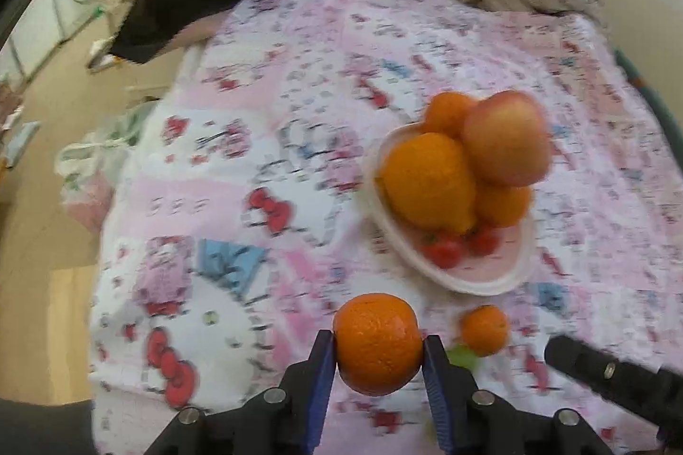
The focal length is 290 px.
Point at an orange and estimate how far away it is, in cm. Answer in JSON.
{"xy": [379, 345], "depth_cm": 10.7}
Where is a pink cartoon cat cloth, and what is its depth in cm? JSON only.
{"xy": [239, 234], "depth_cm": 20.2}
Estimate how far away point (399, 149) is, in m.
0.225
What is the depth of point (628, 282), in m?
0.351
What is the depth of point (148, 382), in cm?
14.7
